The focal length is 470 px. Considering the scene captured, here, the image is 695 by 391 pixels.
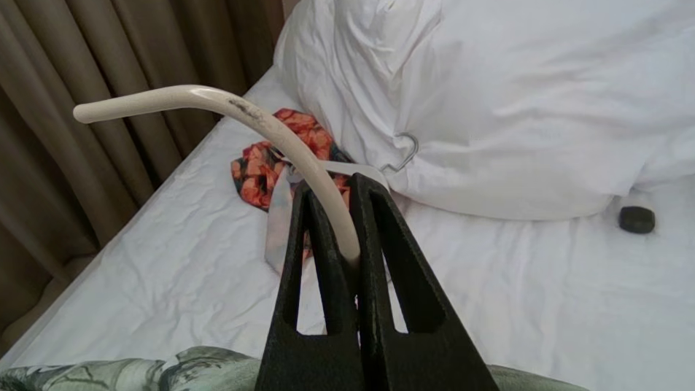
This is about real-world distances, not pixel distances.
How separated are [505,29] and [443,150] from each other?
0.242 metres

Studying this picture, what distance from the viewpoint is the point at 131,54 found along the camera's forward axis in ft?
5.257

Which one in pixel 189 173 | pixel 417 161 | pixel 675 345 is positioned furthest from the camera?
pixel 189 173

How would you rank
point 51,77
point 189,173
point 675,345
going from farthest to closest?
point 51,77 → point 189,173 → point 675,345

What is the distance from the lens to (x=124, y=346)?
33.02 inches

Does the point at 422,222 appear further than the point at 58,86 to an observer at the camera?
No

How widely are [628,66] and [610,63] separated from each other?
3.2 cm

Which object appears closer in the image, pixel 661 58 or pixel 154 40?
pixel 661 58

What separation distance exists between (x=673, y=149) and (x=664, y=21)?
227mm

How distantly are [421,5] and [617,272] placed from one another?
2.034 ft

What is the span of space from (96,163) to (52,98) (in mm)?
269

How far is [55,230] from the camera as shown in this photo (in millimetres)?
1676

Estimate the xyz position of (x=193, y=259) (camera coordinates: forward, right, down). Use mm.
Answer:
(977, -331, 137)

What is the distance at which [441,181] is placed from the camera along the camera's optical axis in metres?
0.949

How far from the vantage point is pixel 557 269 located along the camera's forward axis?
0.893 meters

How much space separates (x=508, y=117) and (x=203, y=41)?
4.676 feet

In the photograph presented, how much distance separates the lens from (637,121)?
2.816ft

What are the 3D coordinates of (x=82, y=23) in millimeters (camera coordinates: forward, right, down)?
(1457, -866, -560)

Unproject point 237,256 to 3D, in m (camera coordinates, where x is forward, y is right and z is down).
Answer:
(0.976, -0.236, 0.129)

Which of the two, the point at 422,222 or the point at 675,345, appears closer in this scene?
the point at 675,345

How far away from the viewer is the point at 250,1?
6.535ft

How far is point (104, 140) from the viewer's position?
1.606m

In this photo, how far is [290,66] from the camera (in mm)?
1246
